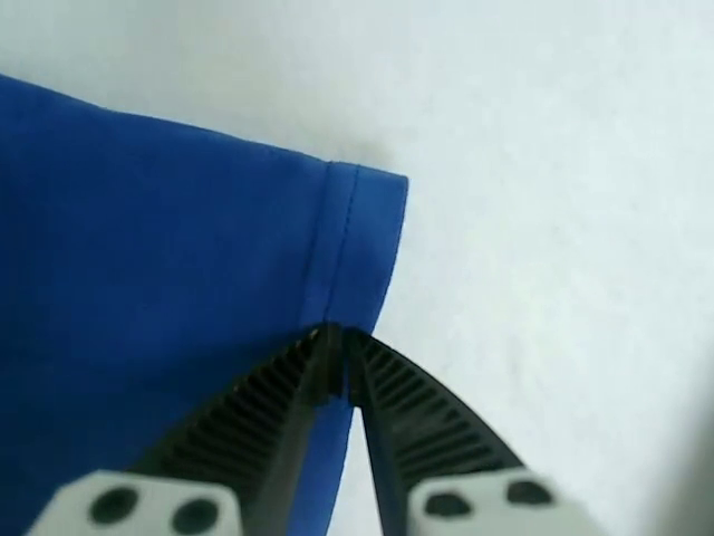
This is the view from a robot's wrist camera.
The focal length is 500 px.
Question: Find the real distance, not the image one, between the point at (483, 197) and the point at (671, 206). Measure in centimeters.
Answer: around 5.5 cm

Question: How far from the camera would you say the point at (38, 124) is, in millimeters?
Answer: around 131 mm

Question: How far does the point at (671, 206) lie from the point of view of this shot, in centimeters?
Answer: around 14.6 cm

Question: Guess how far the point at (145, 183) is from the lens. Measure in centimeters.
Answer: around 13.4 cm

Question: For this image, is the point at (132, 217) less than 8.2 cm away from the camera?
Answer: no

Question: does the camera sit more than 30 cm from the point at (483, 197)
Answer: no

